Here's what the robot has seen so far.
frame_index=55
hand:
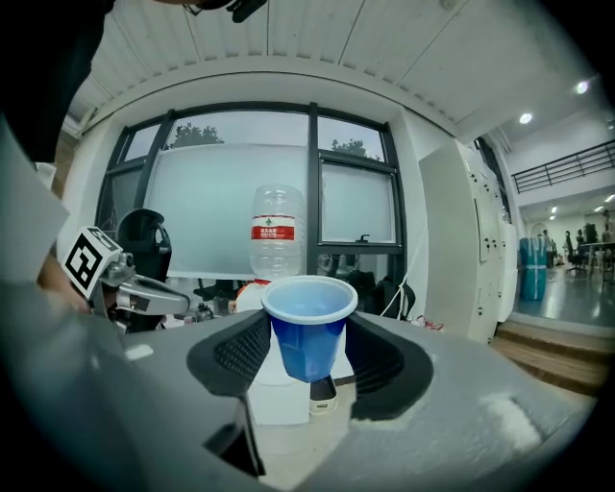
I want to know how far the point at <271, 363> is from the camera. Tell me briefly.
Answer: Depth: 20.1 inches.
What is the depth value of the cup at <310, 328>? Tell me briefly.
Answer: Approximately 2.9 inches.
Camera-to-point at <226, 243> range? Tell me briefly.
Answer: Around 41.7 inches.
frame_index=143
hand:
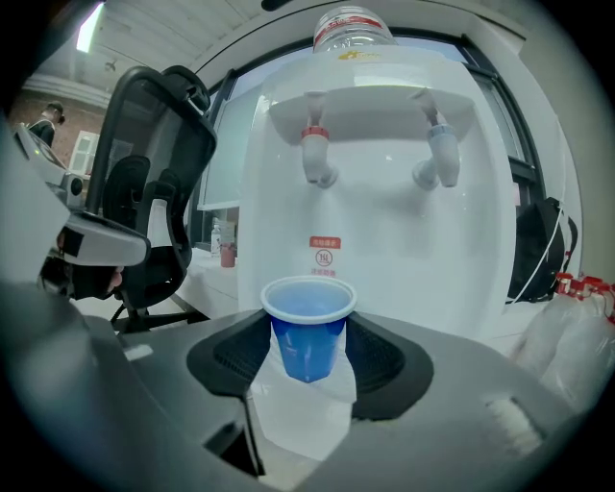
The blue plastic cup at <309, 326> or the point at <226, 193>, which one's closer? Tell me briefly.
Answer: That's the blue plastic cup at <309, 326>.
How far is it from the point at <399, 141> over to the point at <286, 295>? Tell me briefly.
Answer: I get 6.9 inches.
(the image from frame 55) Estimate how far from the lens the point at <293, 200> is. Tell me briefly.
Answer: I'd estimate 23.7 inches.
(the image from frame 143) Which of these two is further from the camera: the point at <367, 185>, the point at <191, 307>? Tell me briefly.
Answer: I think the point at <191, 307>.
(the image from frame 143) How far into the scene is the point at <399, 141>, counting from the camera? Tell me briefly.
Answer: Close to 4.4 inches.
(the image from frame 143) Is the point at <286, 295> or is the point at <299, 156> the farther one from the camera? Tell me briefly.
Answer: The point at <299, 156> is more distant.
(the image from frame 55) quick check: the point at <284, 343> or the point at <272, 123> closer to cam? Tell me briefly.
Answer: The point at <284, 343> sits closer.
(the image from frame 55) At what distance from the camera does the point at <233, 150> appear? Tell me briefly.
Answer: 42.8 inches or so.
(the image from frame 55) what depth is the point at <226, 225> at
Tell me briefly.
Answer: I'd say 41.9 inches.
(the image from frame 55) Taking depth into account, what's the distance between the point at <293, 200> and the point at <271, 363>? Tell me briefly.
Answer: Best guess: 28.2 inches.
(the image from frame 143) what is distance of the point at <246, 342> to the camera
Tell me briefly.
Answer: Approximately 2.6 inches.
